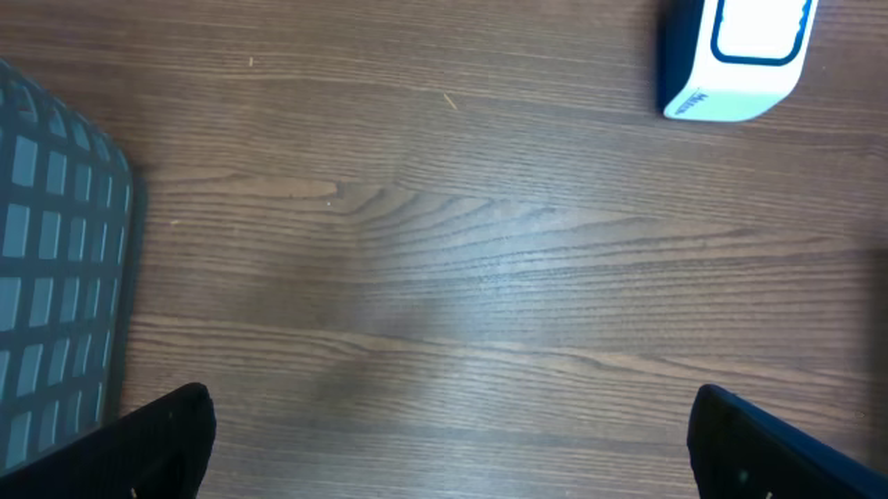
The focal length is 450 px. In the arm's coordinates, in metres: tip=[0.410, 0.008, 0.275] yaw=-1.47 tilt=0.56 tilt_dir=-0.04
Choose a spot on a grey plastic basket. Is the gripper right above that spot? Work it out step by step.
Grey plastic basket: at (70, 194)
Where the gripper would land: (414, 325)
Error right in the picture: about -0.214 m
Error up in the picture: about 0.083 m
Picture right, in the arm's axes = (cos(yaw), sin(yaw)) = (cos(-1.47), sin(-1.47)) = (0.101, -0.995)
Picture up, in the arm's axes = (-sin(yaw), cos(yaw)) = (0.995, 0.101)
Move = error right * picture right + error up * picture up = -0.214 * (0.101, -0.995) + 0.083 * (0.995, 0.101) = (0.061, 0.221) m
Goal = tip + move = (0.410, 0.008) + (0.061, 0.221) = (0.471, 0.229) m
Distance to move = sqrt(0.061^2 + 0.221^2) = 0.229 m
Lined up (within 0.02 m)? 0.229 >= 0.02, so no
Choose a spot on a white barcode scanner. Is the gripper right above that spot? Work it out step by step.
White barcode scanner: at (731, 40)
Where the gripper would land: (414, 325)
Error right in the picture: about 0.239 m
Error up in the picture: about 0.224 m
Picture right, in the arm's axes = (cos(yaw), sin(yaw)) = (cos(-1.47), sin(-1.47)) = (0.101, -0.995)
Picture up, in the arm's axes = (-sin(yaw), cos(yaw)) = (0.995, 0.101)
Move = error right * picture right + error up * picture up = 0.239 * (0.101, -0.995) + 0.224 * (0.995, 0.101) = (0.247, -0.215) m
Goal = tip + move = (0.410, 0.008) + (0.247, -0.215) = (0.657, -0.207) m
Distance to move = sqrt(0.247^2 + (-0.215)^2) = 0.327 m
Lined up (within 0.02 m)? 0.327 >= 0.02, so no
